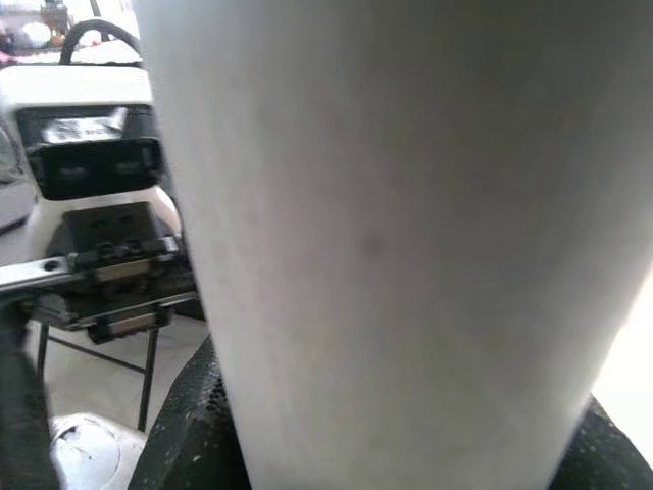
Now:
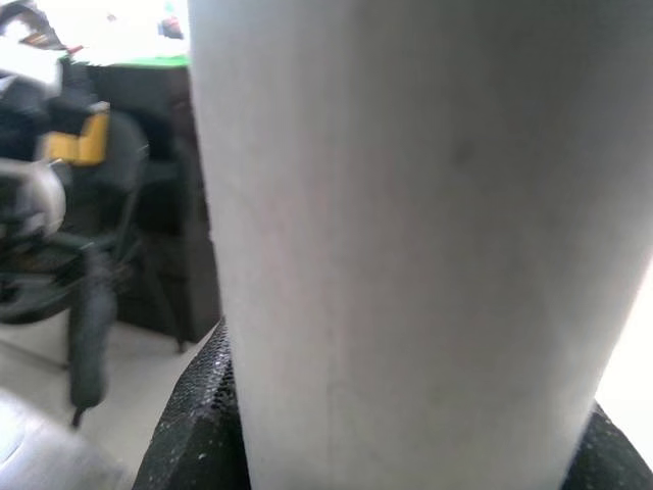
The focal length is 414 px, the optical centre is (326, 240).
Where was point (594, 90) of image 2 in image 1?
out of view
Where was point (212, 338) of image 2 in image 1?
on the gripper
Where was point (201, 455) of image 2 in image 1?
on the gripper
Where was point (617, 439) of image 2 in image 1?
on the gripper
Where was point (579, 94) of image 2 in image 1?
out of view
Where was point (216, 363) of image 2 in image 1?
on the gripper
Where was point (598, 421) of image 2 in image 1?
on the gripper
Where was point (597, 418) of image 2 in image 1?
on the gripper
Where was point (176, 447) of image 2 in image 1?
on the gripper
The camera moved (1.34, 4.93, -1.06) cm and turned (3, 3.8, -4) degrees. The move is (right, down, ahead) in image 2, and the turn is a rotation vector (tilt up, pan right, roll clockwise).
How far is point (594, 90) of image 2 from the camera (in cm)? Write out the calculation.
Match in image 1: out of view, so can't triangulate
Depth ≈ 3.9 cm
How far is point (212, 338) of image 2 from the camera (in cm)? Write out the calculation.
Match in image 1: it moves with the camera, so can't triangulate
Depth ≈ 7.7 cm
